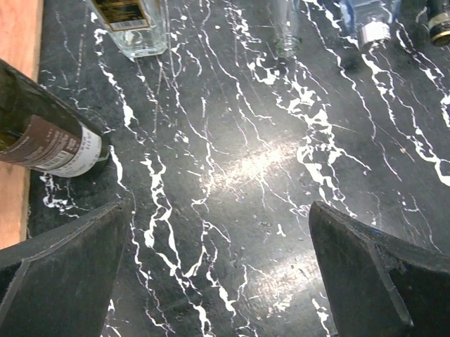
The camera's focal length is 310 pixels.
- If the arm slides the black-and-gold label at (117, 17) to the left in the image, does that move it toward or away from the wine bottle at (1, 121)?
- toward
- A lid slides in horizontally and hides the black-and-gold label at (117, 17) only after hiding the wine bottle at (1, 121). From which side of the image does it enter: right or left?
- left
